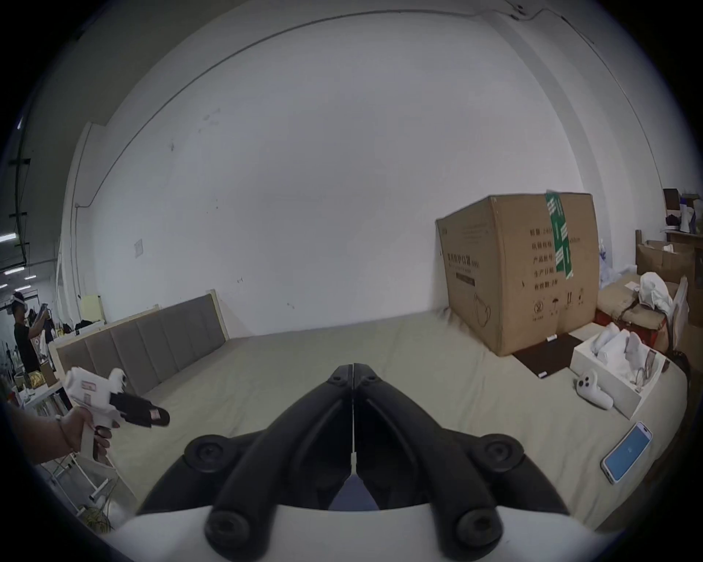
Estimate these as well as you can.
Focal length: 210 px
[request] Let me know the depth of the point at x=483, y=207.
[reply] 0.509 meters
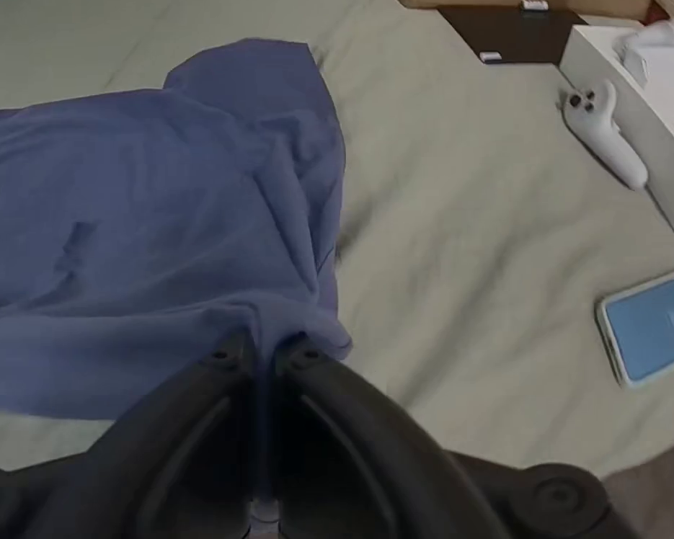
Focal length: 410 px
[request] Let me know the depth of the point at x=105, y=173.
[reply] 0.320 meters
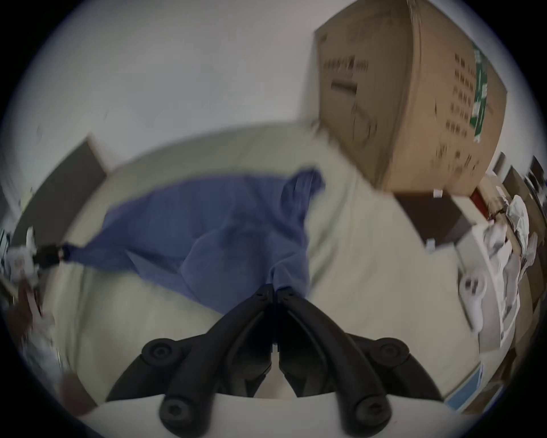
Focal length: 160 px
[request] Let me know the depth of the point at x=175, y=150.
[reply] 0.582 meters
